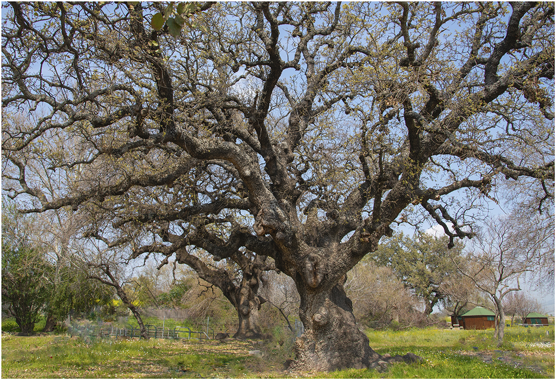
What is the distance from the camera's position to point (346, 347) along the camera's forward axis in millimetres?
8664

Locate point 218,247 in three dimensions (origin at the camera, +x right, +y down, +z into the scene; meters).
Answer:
(-1.90, 1.83, 10.84)

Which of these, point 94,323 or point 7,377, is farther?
point 94,323

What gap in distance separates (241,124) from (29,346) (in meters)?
11.0

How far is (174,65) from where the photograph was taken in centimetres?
774

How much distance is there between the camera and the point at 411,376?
7.12 meters

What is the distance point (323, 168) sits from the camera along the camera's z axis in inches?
368

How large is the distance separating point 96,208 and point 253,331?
35.1 ft

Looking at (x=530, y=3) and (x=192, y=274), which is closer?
(x=530, y=3)

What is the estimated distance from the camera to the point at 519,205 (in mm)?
10711

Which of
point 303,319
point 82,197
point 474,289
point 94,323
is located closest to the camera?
point 82,197

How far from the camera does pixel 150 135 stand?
7648 millimetres

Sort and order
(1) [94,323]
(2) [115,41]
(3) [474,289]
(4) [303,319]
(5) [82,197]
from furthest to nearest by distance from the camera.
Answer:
(3) [474,289]
(1) [94,323]
(4) [303,319]
(5) [82,197]
(2) [115,41]

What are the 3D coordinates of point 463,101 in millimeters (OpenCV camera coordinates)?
(3665, -1745, 6715)

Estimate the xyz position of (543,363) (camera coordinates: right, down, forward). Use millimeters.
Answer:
(6933, 4519, 8859)

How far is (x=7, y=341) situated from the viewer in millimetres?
14445

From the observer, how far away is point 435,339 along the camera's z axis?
703 inches

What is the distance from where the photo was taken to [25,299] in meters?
20.1

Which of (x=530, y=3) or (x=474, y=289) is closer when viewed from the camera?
(x=530, y=3)

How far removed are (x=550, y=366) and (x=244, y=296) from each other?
12.1 meters

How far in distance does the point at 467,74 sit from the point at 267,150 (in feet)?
17.7

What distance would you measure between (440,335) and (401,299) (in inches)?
484

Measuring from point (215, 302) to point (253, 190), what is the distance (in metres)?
18.6
